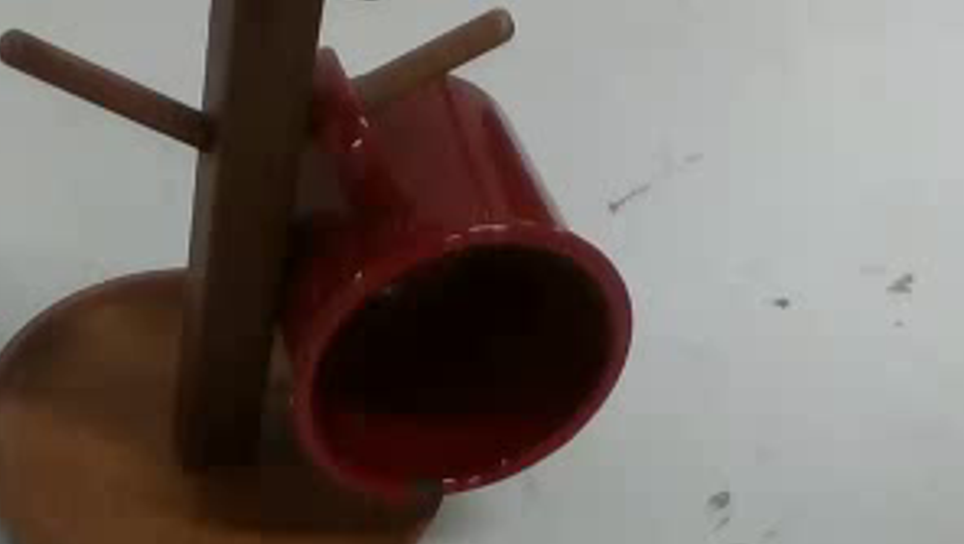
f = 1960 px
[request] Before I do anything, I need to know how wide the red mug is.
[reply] 0.094 metres.
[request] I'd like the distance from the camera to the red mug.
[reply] 0.613 metres.
